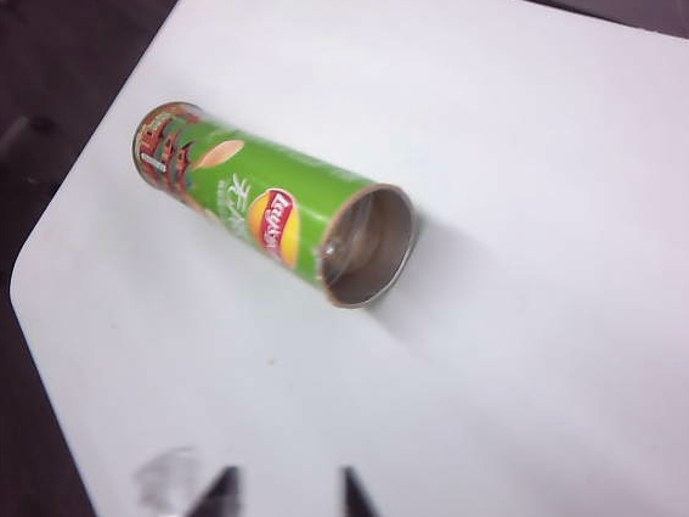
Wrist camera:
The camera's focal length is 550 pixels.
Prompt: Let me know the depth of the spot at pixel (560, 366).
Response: 25.4 centimetres

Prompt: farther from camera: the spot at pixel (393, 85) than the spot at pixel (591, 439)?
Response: Yep

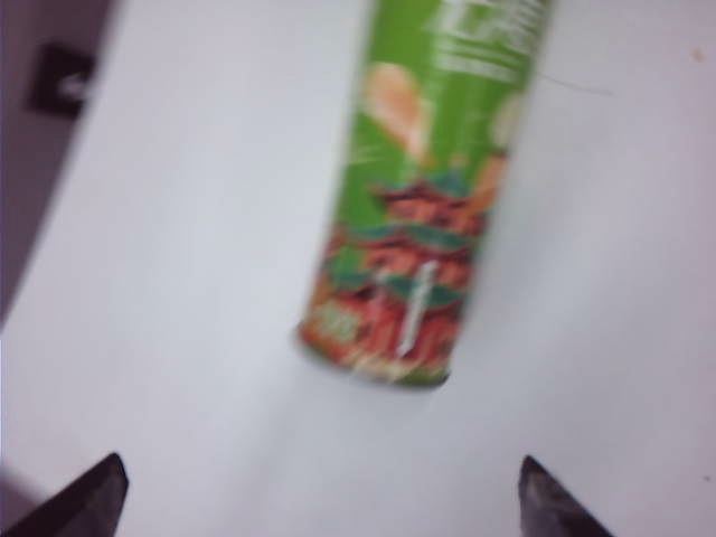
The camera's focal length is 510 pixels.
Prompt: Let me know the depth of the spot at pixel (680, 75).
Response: 20.5 centimetres

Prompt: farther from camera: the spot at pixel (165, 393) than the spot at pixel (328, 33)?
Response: Yep

